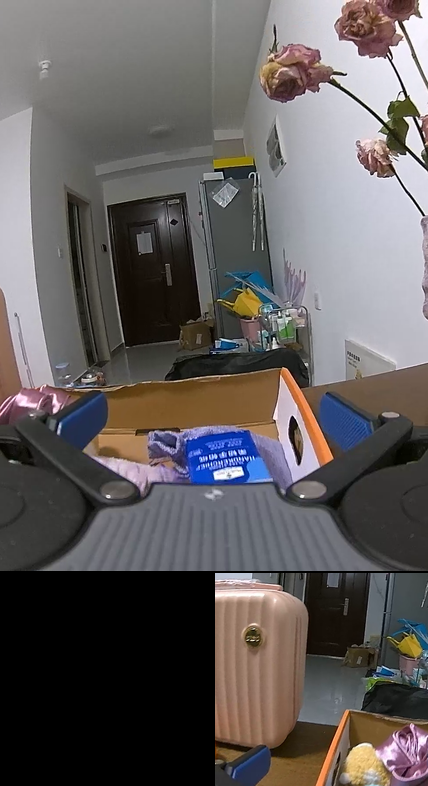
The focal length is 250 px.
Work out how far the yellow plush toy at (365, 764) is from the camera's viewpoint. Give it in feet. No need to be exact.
1 ft.

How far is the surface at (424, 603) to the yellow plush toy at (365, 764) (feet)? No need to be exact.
9 ft.

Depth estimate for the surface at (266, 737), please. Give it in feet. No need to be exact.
1 ft.

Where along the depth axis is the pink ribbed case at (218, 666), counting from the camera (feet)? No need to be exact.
1 ft.

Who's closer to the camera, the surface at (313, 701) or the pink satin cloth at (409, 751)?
The pink satin cloth at (409, 751).

